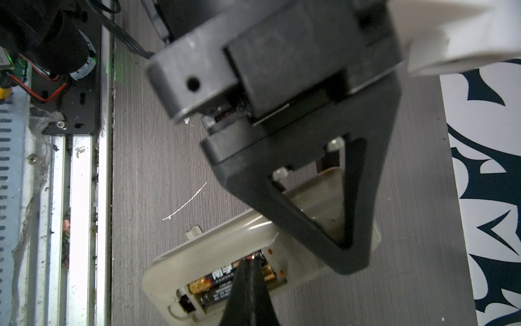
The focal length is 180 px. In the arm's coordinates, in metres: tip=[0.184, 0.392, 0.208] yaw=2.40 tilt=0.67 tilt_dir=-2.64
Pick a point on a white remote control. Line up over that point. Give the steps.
White remote control: at (225, 240)
Going straight down, the gripper lands at: (215, 220)
Offset right in the picture ~ -0.011 m, after correcting for the viewing angle (in raw pixels, the point is right of the landing spot)
Offset up in the picture ~ 0.013 m, after correcting for the viewing angle (in raw pixels, the point is below the landing spot)
Picture right, in the arm's axes = (cos(yaw), sin(yaw)) = (cos(2.40), sin(2.40)) = (-0.737, 0.675)
Picture up, in the arm's axes = (-sin(yaw), cos(yaw)) = (-0.675, -0.737)
Move = offset right * picture right + offset up * picture up = -0.011 * (-0.737, 0.675) + 0.013 * (-0.675, -0.737) = (-0.001, -0.017) m
Target = tip + move = (0.184, 0.392) + (-0.001, -0.017) = (0.183, 0.375) m
Distance to move = sqrt((-0.001)**2 + (-0.017)**2) = 0.017 m
Lined up before the move (within 0.02 m)? 0.017 < 0.02, so yes
